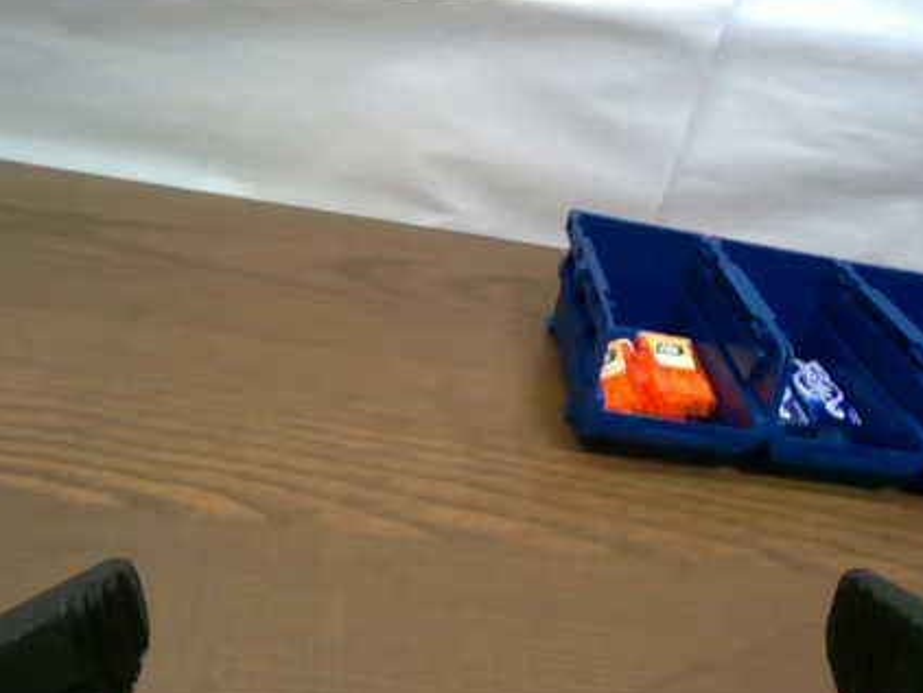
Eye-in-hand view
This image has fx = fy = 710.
The blue three-compartment tray at (x=913, y=339) is positioned to the gripper's right.
The orange box at (x=679, y=392) is positioned to the gripper's right.
The approach depth from the fingertips to the blue three-compartment tray at (x=913, y=339) is about 309 millimetres.
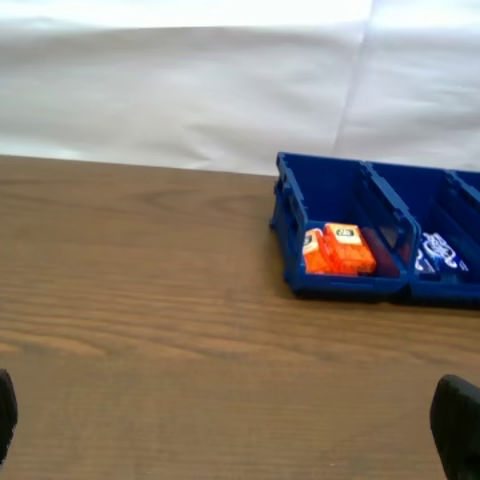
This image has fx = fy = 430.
The orange box at (x=352, y=259) is positioned to the gripper's right.
The approach depth from the fingertips to the orange box at (x=352, y=259) is about 284 millimetres.
